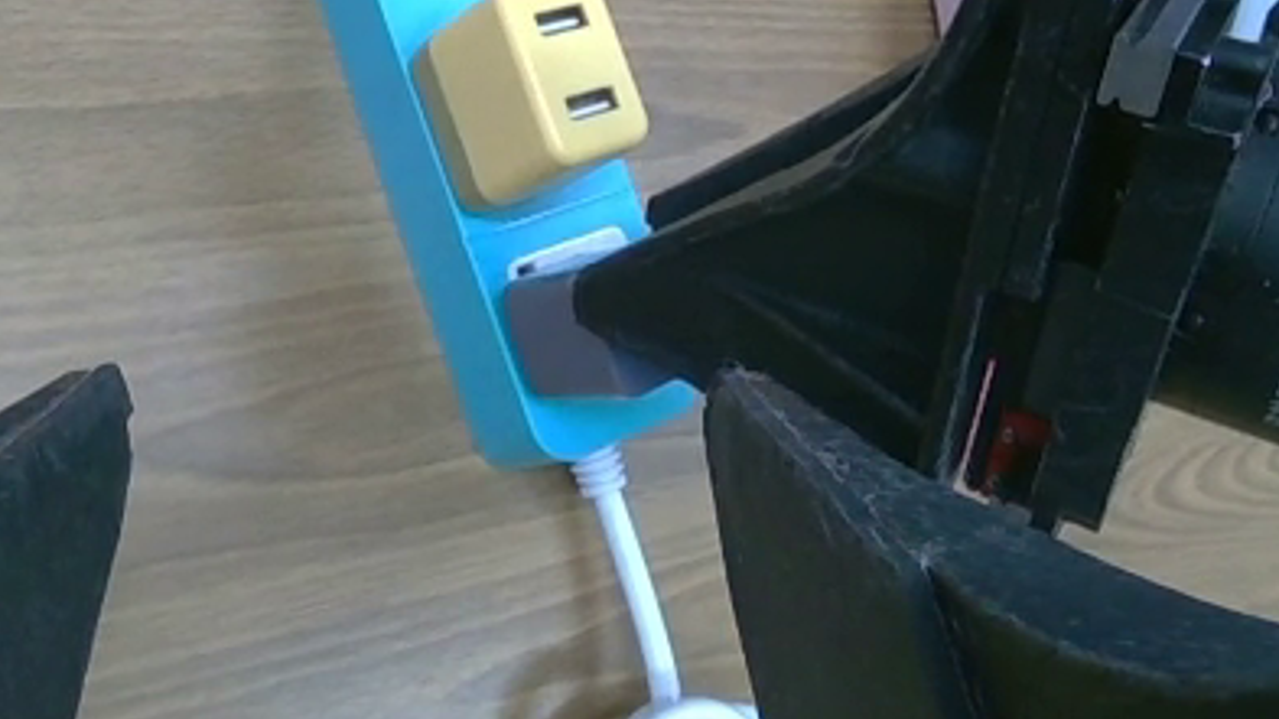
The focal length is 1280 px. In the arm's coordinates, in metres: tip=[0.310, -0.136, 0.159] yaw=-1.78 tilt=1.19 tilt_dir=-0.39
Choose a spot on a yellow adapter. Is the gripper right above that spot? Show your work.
Yellow adapter: pixel (528, 89)
Where the gripper would land: (167, 491)
Error right in the picture ≈ 0.051 m
Error up in the picture ≈ 0.073 m
Picture right, in the arm's axes = (cos(yaw), sin(yaw)) = (cos(-1.78), sin(-1.78)) = (-0.208, -0.978)
Picture up, in the arm's axes = (-sin(yaw), cos(yaw)) = (0.978, -0.208)
Move = error right × picture right + error up × picture up = 0.051 × (-0.208, -0.978) + 0.073 × (0.978, -0.208) = (0.061, -0.065) m
Target = tip + move = (0.310, -0.136) + (0.061, -0.065) = (0.371, -0.201) m
Length of the move = √(0.061² + (-0.065)²) = 0.089 m
Lined up (within 0.02 m)? 0.089 ≥ 0.02, so no
